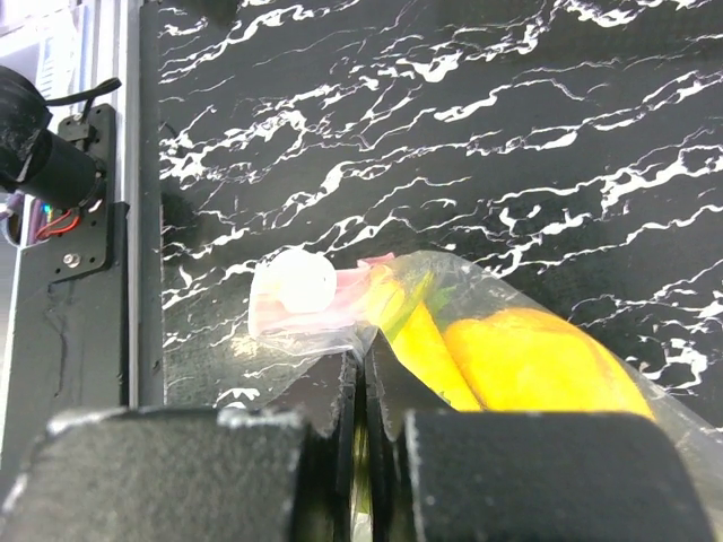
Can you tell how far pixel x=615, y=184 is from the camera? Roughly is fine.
Its depth is about 13 in.
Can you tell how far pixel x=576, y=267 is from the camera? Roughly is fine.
Its depth is about 12 in.
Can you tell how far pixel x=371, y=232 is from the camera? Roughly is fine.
Its depth is about 14 in.
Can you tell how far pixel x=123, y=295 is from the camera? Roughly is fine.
Its depth is about 16 in.
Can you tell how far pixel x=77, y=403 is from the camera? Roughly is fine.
Its depth is about 15 in.
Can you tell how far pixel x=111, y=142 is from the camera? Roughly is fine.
Its depth is about 18 in.
